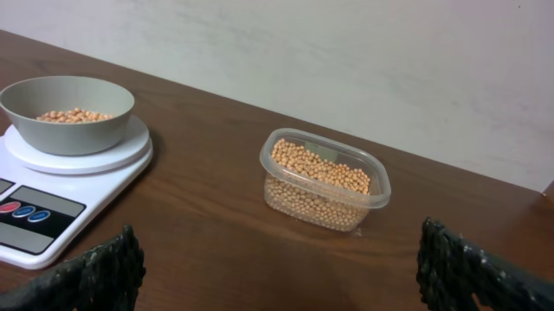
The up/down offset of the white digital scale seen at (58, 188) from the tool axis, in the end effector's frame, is 0.072 meters down.
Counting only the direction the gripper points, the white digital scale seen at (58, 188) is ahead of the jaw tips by 0.159 meters.
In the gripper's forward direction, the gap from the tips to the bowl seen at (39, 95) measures 0.240 meters.
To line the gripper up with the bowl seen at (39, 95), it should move 0.268 meters to the left and 0.001 meters up.
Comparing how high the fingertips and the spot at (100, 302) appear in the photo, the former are higher.
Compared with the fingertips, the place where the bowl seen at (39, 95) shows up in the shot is higher.
